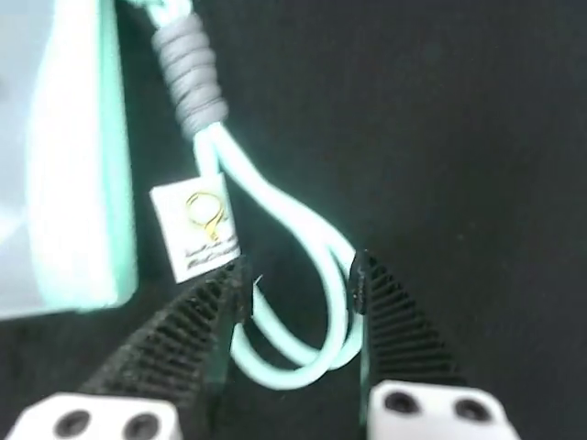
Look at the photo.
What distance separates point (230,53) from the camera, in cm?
Point (230,53) sits about 14.4 cm away.
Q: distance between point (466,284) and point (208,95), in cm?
roughly 11.9 cm
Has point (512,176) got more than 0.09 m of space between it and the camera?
Yes.
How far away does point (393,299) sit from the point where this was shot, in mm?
Around 112 mm.
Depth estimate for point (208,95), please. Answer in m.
The camera is 0.137 m from point (208,95).
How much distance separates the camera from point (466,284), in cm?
It's about 16.3 cm away.
